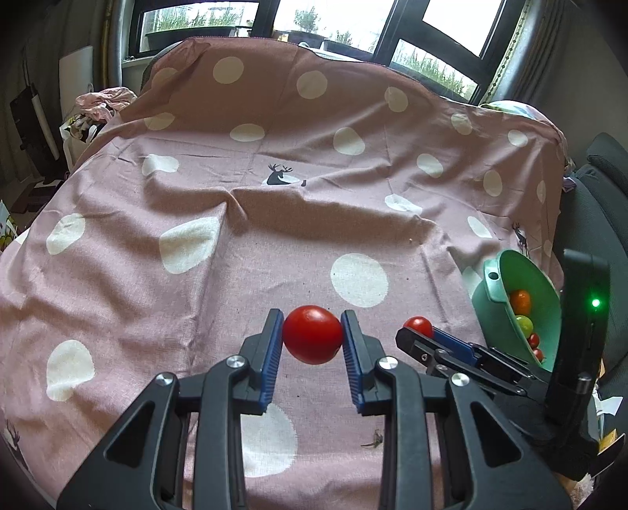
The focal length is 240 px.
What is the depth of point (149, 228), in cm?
20.5
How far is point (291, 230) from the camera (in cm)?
27.4
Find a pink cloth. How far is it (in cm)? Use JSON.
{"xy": [162, 255], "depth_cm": 19.6}
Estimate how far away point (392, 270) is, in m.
0.28
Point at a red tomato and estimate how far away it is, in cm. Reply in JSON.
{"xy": [313, 333], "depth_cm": 10.3}
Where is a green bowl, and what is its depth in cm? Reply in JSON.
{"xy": [511, 271], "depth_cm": 26.8}
